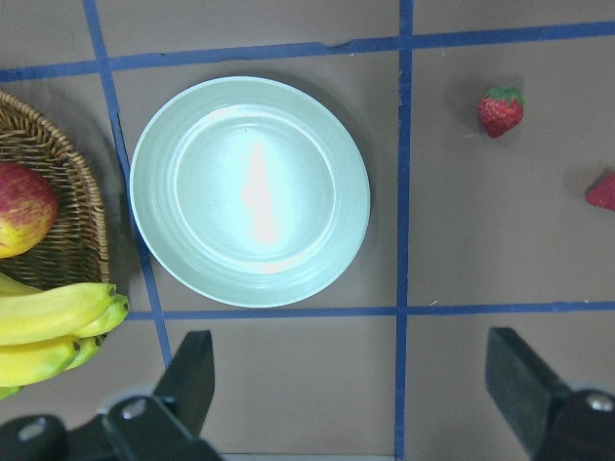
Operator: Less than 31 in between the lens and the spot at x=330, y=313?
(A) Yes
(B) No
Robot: (A) Yes
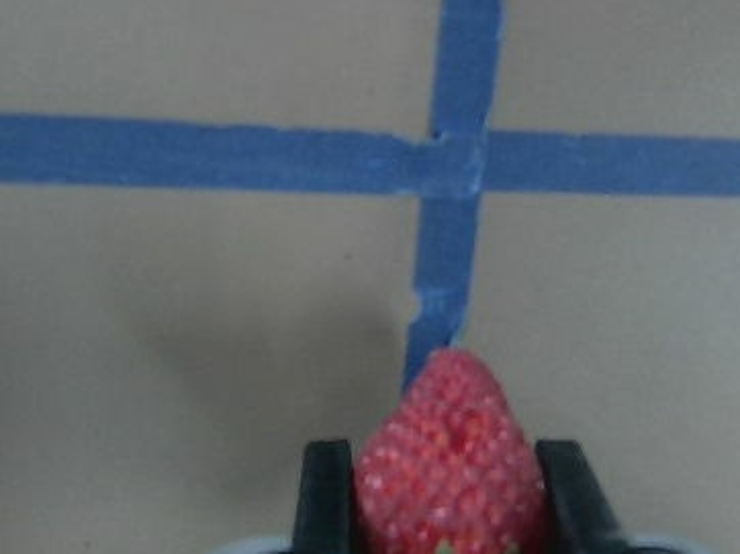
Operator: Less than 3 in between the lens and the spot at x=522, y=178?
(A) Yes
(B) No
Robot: (B) No
